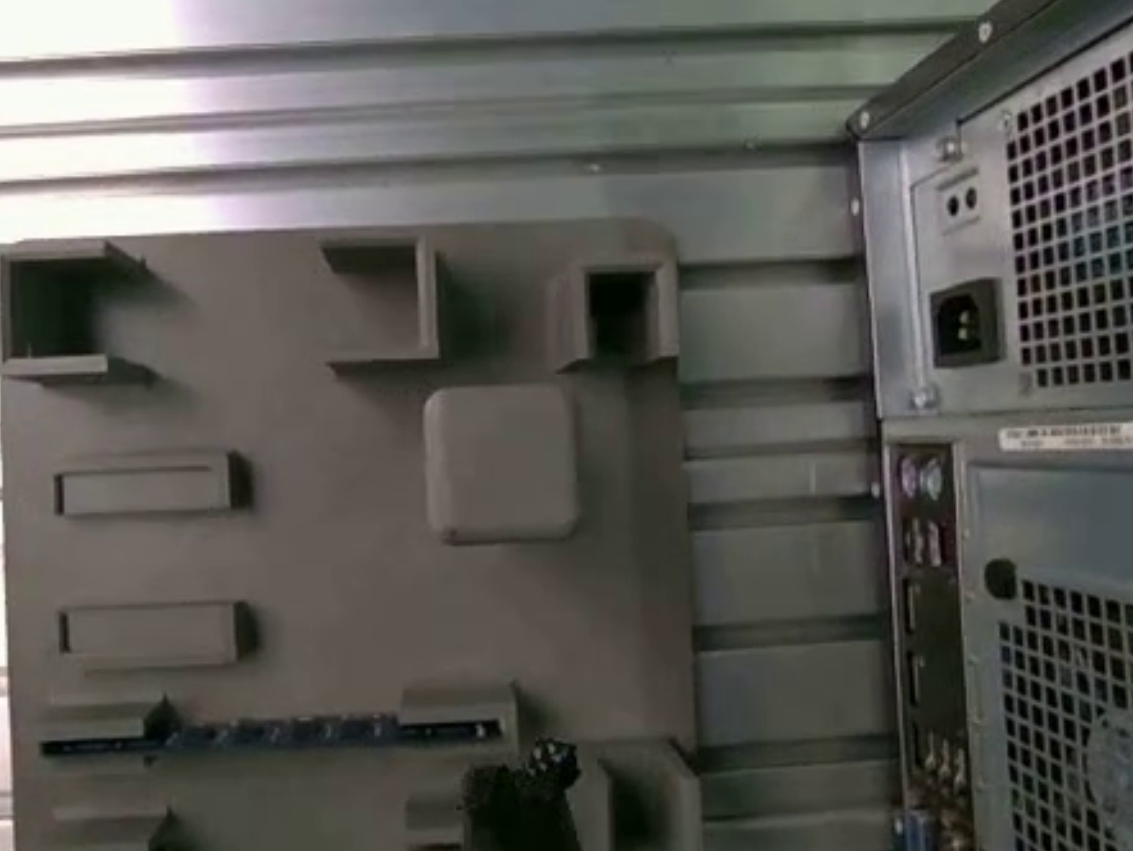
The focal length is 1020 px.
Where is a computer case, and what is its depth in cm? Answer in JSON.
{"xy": [1070, 552], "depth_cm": 23.3}
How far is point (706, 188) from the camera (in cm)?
33.7
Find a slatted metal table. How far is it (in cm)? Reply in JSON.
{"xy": [406, 93], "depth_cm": 33.6}
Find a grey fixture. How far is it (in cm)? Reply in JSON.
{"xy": [326, 552], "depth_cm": 32.3}
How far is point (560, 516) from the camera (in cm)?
18.7
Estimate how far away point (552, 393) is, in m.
0.188
